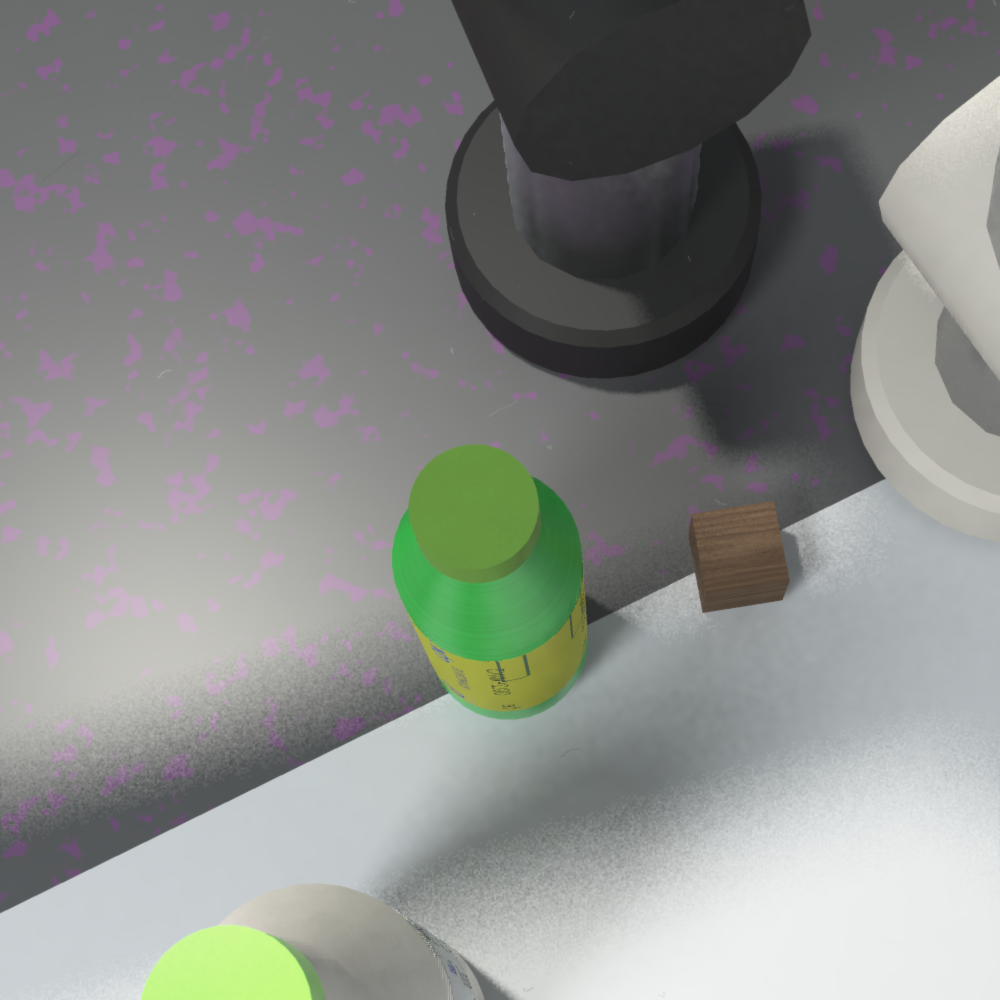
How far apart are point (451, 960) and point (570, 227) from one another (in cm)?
20.6

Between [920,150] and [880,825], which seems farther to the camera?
[880,825]

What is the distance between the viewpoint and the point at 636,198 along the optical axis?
0.514 m

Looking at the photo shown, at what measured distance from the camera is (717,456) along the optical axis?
1.911ft

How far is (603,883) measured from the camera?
1.795ft

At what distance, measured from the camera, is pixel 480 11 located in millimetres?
427

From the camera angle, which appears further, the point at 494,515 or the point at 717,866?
the point at 717,866

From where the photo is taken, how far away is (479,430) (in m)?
0.590

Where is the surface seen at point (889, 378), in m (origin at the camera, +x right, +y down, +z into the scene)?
(0.115, -0.036, 0.549)

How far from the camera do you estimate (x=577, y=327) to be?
0.560 m

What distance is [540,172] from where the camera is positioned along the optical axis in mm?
450

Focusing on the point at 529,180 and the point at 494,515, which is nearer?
the point at 494,515

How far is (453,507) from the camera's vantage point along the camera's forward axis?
0.428 metres

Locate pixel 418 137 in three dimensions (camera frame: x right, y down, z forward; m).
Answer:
(-0.027, -0.121, 0.620)

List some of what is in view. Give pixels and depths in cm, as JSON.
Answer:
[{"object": "block", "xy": [738, 556], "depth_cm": 54.7}]

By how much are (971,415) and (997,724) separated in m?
0.093

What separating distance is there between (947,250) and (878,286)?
0.090m

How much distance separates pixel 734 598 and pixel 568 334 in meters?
0.093
